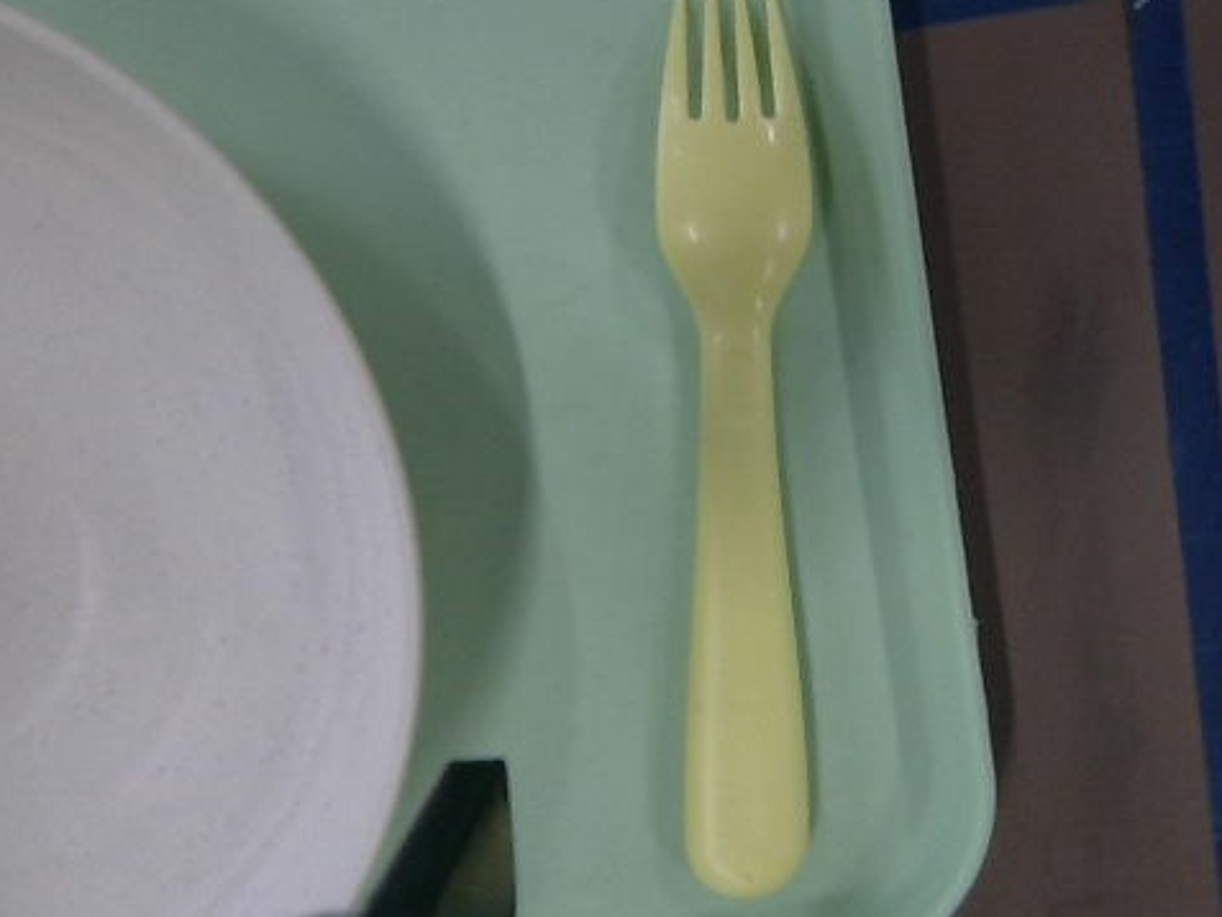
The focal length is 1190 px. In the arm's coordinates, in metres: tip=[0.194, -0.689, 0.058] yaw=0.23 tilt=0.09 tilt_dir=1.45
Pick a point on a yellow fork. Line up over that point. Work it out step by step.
Yellow fork: at (739, 505)
Going straight down, the gripper lands at: (836, 667)
Error right in the picture ≈ -0.016 m
Error up in the picture ≈ 0.031 m
Picture right, in the arm's axes = (cos(yaw), sin(yaw)) = (cos(0.23), sin(0.23)) = (0.974, 0.228)
Picture up, in the arm's axes = (-sin(yaw), cos(yaw)) = (-0.228, 0.974)
Move = error right × picture right + error up × picture up = -0.016 × (0.974, 0.228) + 0.031 × (-0.228, 0.974) = (-0.023, 0.027) m
New position = tip + move = (0.194, -0.689) + (-0.023, 0.027) = (0.171, -0.662) m
Length of the move = √((-0.023)² + 0.027²) = 0.035 m
Lined up to begin with (within 0.02 m)? 0.035 ≥ 0.02, so no
